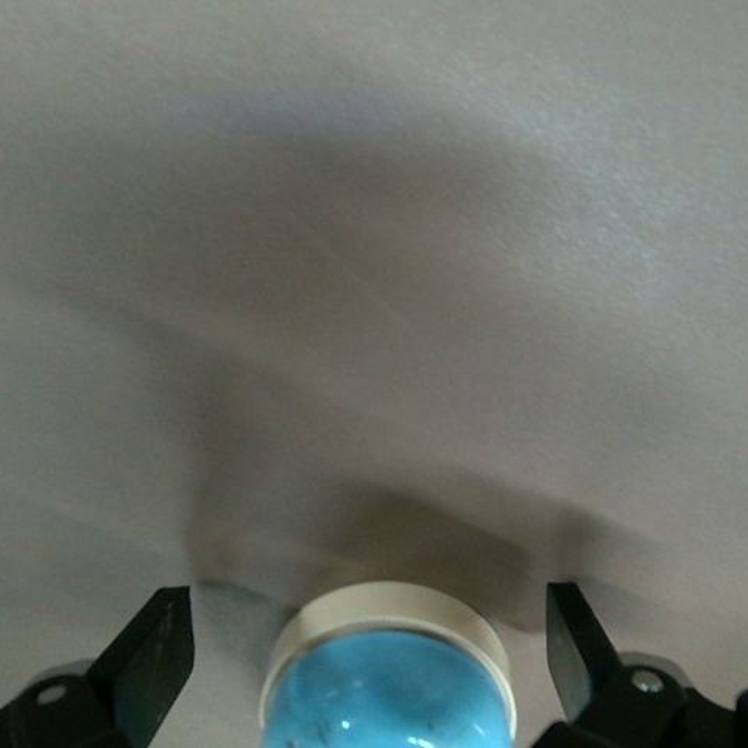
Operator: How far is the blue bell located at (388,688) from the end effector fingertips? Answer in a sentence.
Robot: Measured at the fingertips, my distance to the blue bell located at (388,688) is 3.7 cm.
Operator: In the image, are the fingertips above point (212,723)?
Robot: Yes.
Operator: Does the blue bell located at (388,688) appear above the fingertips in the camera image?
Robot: No.
